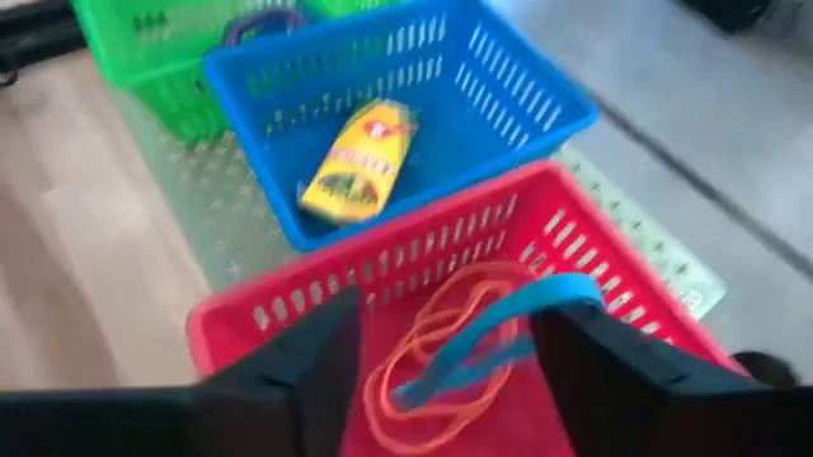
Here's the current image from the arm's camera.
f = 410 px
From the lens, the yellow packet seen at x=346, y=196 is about 18 cm away.
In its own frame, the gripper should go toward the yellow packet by 4 cm to the left and 0 cm up.
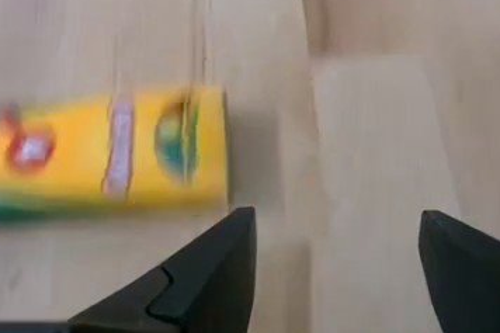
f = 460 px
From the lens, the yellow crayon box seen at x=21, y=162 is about 14 cm away.
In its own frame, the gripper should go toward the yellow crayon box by 10 cm to the left and 1 cm up.
